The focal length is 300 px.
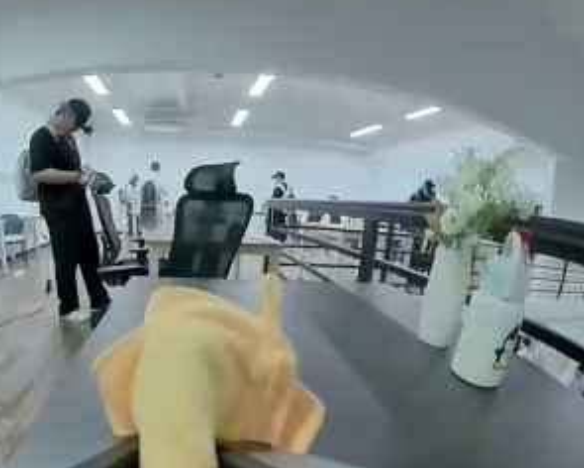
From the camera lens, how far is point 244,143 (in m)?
5.80

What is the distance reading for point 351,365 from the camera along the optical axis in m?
0.44

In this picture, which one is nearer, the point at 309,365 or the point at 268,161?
the point at 309,365

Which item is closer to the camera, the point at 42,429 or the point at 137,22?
the point at 42,429

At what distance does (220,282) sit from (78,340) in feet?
5.44

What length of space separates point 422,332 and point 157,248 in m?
1.37

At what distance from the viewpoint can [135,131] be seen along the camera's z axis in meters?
5.23

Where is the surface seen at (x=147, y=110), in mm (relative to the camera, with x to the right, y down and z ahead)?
(-2506, -2421, 5045)

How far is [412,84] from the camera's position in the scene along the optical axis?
2.95 meters

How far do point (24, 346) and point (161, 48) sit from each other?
260.6cm

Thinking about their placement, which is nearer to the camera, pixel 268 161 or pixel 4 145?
pixel 4 145

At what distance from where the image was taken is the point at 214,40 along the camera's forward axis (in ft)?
7.65

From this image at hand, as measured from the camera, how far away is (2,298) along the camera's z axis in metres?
2.04

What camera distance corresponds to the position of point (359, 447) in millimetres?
267

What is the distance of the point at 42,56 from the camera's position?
1848 mm

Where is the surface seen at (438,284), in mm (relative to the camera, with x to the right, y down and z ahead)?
(264, 81, 545)

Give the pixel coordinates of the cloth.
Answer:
(204, 365)

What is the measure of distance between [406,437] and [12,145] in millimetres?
5846
